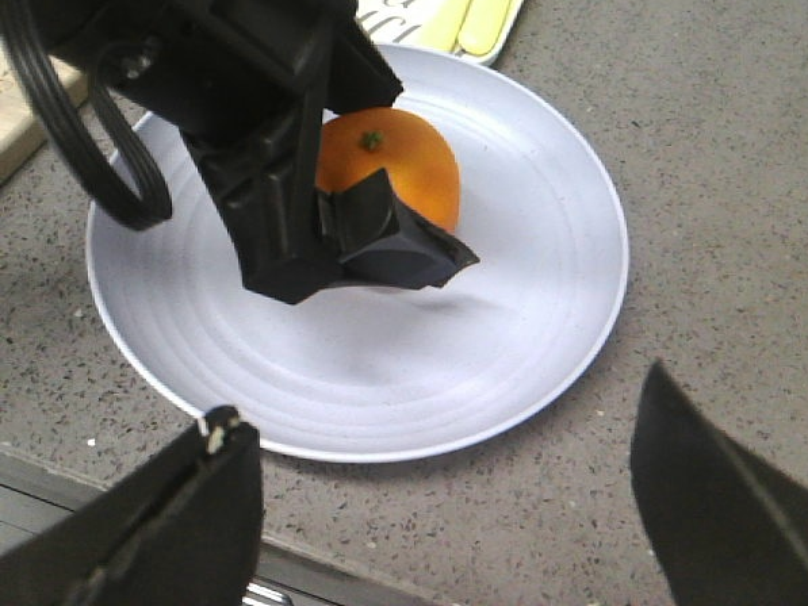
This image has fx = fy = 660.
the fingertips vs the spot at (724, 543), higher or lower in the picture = higher
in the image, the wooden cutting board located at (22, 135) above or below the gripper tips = above
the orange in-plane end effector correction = left: 28 mm, up: 25 mm
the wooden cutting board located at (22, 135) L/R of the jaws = left
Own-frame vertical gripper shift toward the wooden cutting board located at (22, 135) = up
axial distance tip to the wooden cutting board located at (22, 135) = 221 mm
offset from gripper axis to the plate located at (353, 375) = left: 35 mm, down: 67 mm
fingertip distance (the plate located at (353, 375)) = 160 mm
